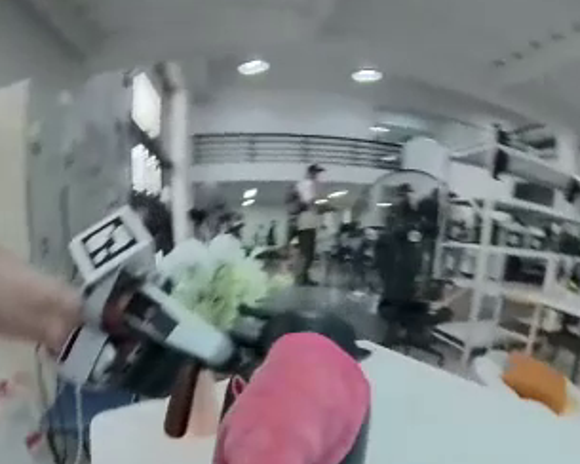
At what distance from the camera does point (398, 339) appear? Answer: Its depth is about 2.40 m.
I'd like to know which is nearer the camera: point (160, 246) or point (90, 383). Answer: Going with point (90, 383).
Point (118, 120) to point (160, 246), how far? Answer: About 1.57 m apart.
distance camera point (434, 356) Answer: Roughly 2.28 m from the viewpoint.
the depth at point (56, 390)? Answer: Close to 0.97 m.
